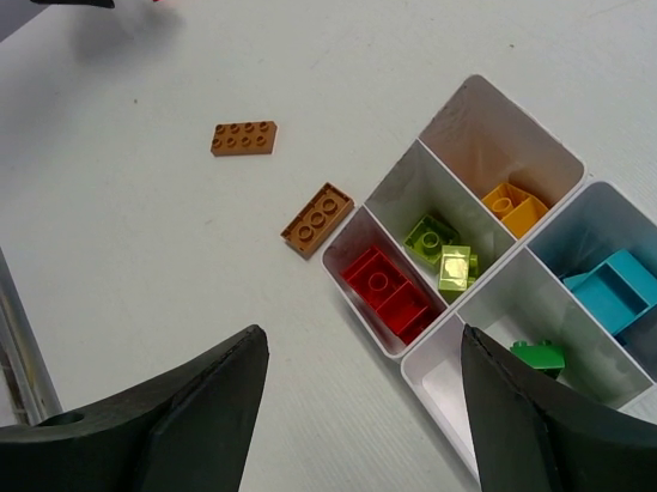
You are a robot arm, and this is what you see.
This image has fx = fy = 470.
Shove the green brick seen at x=539, y=354 away from the red brick seen at x=389, y=291: does it go left or right in this picture? -> right
Which way would a fan aimed from the red brick seen at x=389, y=291 at the green brick seen at x=539, y=354 push the air, right or left as seen by the camera? -> right
